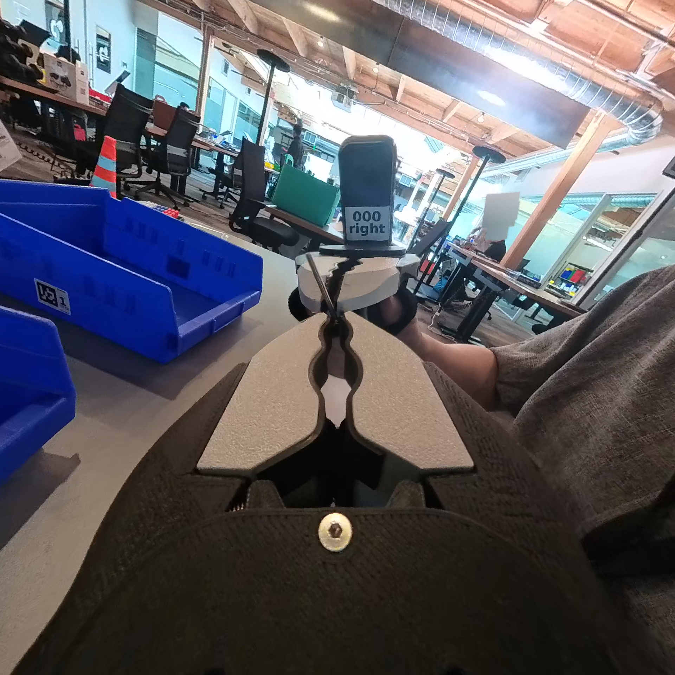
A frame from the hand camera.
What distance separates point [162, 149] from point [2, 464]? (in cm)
Roughly 398.1 cm in a straight line.

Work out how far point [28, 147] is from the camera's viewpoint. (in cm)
About 316.5 cm from the camera.

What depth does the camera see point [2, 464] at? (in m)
It's 0.162 m away.

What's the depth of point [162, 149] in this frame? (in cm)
Roughly 307.2 cm from the viewpoint.

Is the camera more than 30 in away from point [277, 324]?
no

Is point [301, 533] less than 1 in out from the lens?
no

